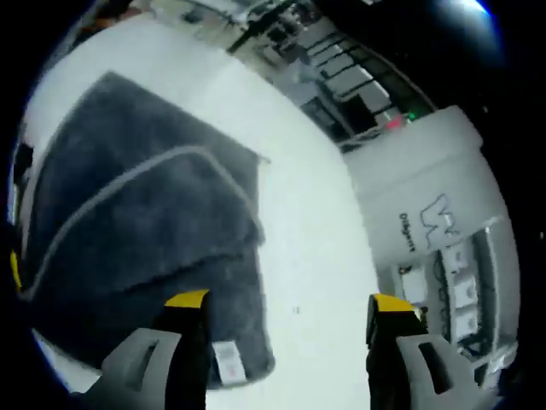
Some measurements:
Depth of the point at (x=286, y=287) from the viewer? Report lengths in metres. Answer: 0.290 m.
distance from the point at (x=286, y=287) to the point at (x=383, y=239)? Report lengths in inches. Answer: Around 92.2 in.
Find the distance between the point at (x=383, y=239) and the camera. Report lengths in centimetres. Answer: Around 218.5 cm.
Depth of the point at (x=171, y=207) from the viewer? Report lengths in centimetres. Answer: 17.7 cm.
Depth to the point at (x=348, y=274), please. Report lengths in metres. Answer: Looks like 0.493 m.
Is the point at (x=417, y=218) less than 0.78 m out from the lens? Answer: No.
